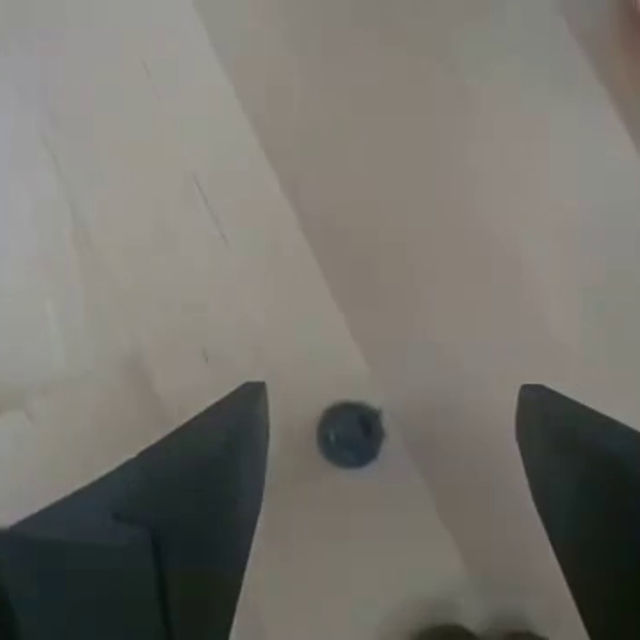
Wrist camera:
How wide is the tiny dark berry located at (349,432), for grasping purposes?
0.6 in.
